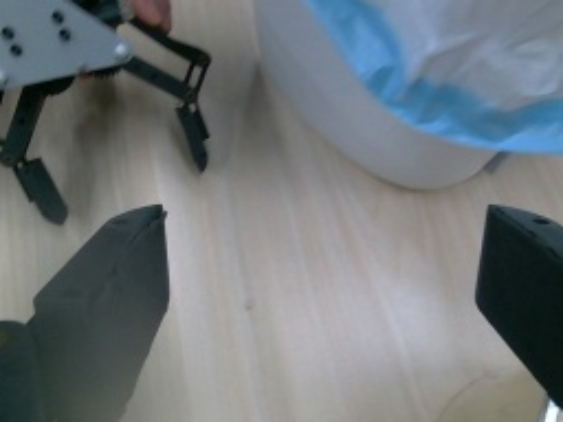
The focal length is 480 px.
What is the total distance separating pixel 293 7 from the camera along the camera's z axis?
0.23 metres

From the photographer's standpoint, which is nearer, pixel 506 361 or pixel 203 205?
pixel 506 361

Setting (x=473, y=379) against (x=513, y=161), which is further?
(x=513, y=161)

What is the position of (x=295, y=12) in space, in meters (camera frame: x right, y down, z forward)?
(0.007, -0.096, 0.230)

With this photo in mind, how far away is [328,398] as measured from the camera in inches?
10.22

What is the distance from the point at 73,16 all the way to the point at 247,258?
157mm

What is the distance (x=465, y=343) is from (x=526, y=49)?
0.17m

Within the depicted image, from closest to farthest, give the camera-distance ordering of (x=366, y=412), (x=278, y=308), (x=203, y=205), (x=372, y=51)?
(x=372, y=51), (x=366, y=412), (x=278, y=308), (x=203, y=205)

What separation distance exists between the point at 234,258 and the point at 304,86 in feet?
0.36

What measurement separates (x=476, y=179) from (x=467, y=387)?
128 millimetres

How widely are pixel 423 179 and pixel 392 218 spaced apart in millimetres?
31

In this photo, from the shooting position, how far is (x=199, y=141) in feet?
0.96

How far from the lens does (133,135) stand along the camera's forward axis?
323 mm

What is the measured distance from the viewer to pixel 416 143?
0.25 m

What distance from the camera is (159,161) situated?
31.5 centimetres

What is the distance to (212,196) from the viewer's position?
305 mm

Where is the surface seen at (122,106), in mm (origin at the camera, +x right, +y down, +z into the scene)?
(-111, -73, 331)

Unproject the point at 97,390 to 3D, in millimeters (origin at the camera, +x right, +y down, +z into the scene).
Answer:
(-27, 26, 70)

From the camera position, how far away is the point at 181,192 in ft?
1.01

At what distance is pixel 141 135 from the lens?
323 mm

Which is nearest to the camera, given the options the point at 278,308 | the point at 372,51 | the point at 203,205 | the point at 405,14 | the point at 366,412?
the point at 405,14

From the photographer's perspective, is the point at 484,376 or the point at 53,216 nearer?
the point at 484,376

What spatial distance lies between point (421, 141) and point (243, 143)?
121 mm
